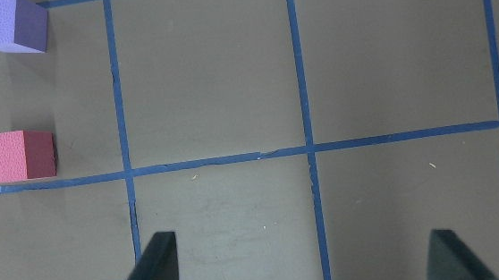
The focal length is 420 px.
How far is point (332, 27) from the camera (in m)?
0.530
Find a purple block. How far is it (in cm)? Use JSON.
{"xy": [12, 23], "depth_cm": 49.7}
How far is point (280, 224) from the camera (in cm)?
53.2
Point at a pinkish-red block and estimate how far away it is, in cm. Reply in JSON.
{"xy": [11, 156], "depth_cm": 49.9}
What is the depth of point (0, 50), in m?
0.552
